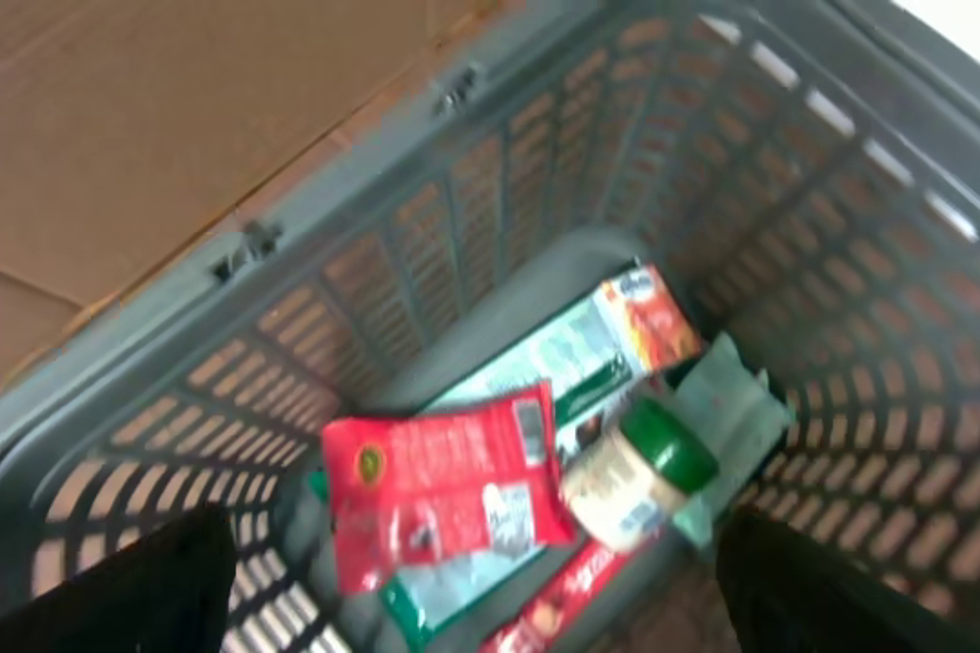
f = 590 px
[request] Scanning the image like a line of Arabic text, which would you come to first, the orange-printed packet at (636, 302) or the red foil packet at (441, 479)?
[reply] the orange-printed packet
[request] Someone behind the camera is looking at the red foil packet at (441, 479). Which way should they turn their head to see the green lid, left or right?
[reply] right
[request] From the middle of the image, which direction, left or right, should a sideways sweep go so that it reaches the border having never met the green lid?
[reply] left
[request] Reading the picture as a north-up map, is the printed barcode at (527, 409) further north than the orange-printed packet at (636, 302)?
[reply] no
